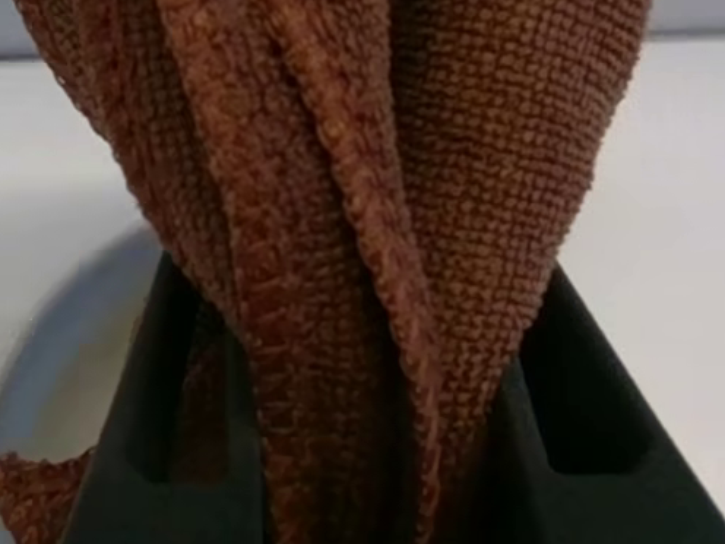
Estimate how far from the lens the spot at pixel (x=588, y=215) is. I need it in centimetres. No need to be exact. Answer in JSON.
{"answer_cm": 29}
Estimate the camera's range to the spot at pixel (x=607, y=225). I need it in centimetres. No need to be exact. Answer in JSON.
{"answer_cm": 29}
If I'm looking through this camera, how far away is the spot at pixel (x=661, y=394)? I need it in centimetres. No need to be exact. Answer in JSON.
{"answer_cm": 27}
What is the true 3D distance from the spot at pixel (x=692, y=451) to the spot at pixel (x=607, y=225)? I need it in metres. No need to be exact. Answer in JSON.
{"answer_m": 0.07}
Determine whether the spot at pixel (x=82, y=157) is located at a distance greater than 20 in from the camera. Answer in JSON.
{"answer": false}
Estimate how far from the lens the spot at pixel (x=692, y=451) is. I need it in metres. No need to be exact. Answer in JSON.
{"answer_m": 0.27}
